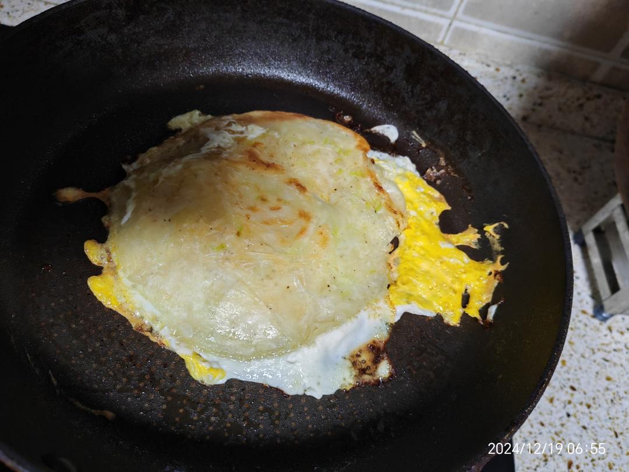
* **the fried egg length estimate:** 22 centimeters
